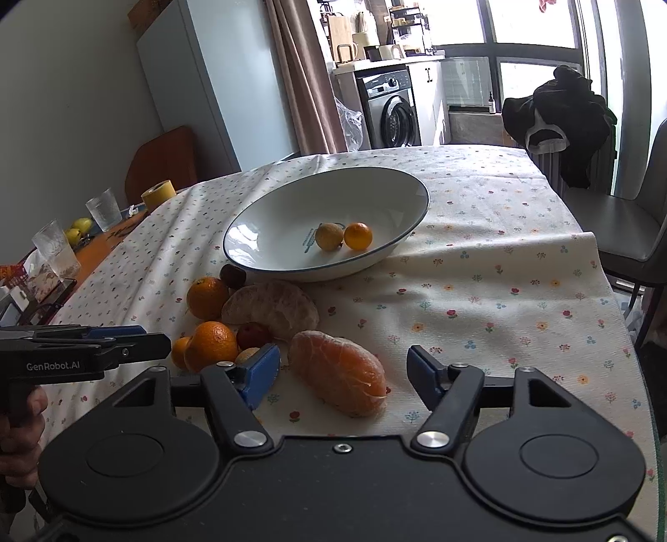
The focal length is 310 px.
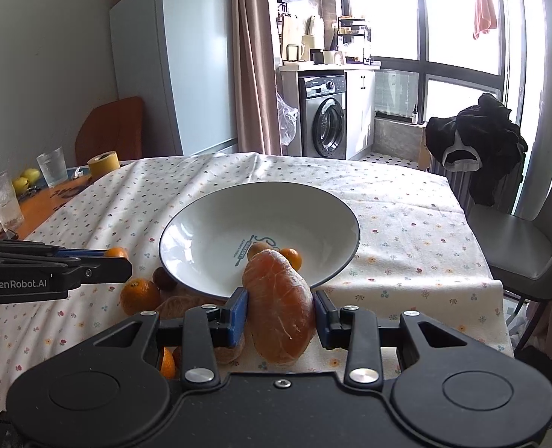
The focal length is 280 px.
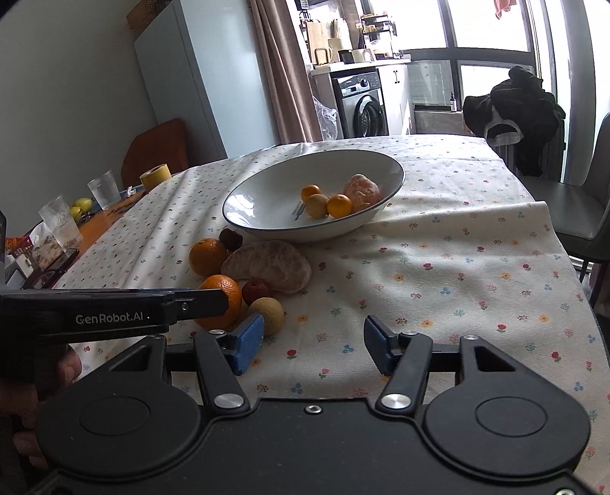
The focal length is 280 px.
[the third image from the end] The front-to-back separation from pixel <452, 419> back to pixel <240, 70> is thirty-five inches.
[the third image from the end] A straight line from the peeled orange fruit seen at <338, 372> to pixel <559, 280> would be seven inches long.
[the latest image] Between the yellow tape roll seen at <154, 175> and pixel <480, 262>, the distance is twenty-seven inches.
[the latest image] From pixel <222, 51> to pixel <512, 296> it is fifty-one inches.
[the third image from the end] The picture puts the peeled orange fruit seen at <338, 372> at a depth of seven inches.
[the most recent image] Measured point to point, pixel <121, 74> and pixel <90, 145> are sixteen inches apart.
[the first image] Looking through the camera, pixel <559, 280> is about eight inches away.
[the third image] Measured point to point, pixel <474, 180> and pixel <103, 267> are twenty-one inches apart.
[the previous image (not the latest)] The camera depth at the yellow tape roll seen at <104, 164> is twenty-two inches.
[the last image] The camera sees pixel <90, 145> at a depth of forty inches.
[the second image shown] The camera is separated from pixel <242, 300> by five inches.
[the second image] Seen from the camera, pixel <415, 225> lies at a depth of thirteen inches.
